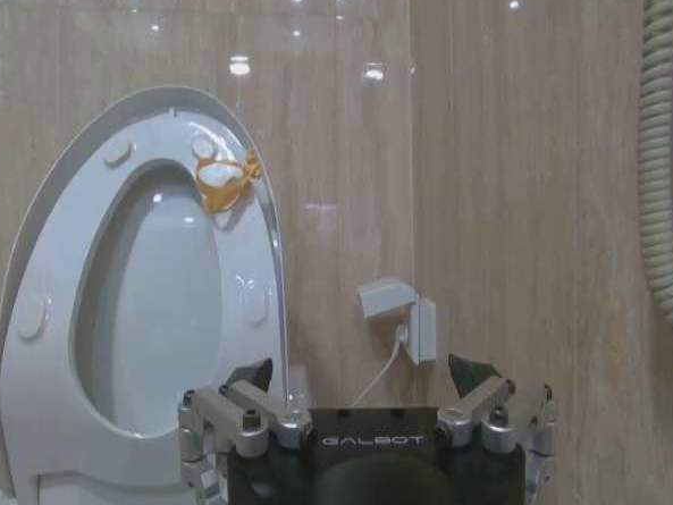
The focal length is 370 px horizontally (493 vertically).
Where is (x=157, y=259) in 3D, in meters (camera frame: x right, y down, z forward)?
(-0.279, 0.008, 0.586)

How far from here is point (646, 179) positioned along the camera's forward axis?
10.46 inches

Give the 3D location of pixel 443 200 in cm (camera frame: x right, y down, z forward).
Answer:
(19.9, -7.2, 67.5)

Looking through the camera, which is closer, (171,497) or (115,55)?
(171,497)

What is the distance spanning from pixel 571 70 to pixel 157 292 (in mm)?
582

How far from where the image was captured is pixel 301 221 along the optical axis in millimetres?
862

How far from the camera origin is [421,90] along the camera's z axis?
0.809 m

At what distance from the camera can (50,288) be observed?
51.8 centimetres

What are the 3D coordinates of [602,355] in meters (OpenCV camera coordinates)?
(0.229, 0.067, 0.306)

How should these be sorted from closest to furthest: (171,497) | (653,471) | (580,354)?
(653,471) < (580,354) < (171,497)

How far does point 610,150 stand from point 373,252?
1.936 ft

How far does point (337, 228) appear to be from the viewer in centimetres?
86.5

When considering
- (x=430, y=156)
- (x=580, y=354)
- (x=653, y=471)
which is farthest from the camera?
(x=430, y=156)

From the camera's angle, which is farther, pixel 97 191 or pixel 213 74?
pixel 213 74

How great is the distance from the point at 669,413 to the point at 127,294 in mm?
643

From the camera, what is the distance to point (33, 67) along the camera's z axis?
2.665 feet

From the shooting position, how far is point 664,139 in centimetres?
25.3

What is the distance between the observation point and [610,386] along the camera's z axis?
0.976 ft

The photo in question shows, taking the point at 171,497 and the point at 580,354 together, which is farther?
the point at 171,497

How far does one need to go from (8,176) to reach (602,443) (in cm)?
105.7

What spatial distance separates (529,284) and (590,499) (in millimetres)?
168

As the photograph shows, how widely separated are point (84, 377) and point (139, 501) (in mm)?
151

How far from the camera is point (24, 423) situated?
486mm
